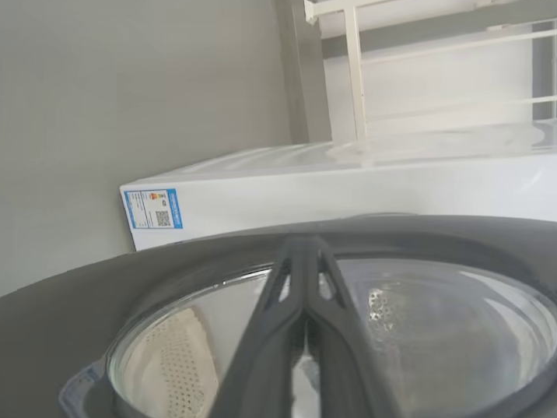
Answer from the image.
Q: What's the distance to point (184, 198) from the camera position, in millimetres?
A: 621 mm
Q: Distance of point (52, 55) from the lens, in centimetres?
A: 56.3 cm
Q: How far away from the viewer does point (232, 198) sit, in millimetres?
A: 578 mm
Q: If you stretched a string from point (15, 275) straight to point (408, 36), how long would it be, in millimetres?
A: 1057 mm
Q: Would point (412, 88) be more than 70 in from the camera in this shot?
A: no
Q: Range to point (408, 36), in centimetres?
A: 104.0 cm
